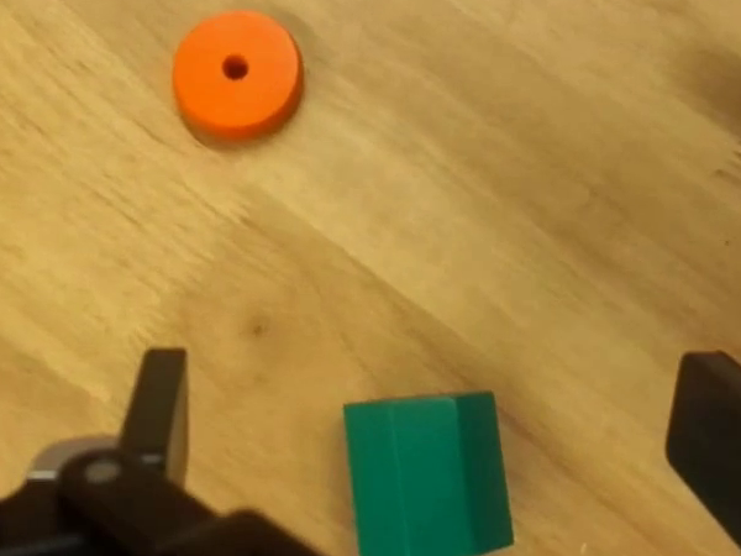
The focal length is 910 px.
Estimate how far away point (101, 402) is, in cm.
25.6
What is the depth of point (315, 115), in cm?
26.2
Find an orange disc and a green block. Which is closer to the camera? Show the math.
Orange disc: at (235, 62), depth ≈ 25.8 cm
Green block: at (432, 515), depth ≈ 20.8 cm
Compare the depths: 20.8 < 25.8
Answer: green block
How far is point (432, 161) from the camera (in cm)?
25.7
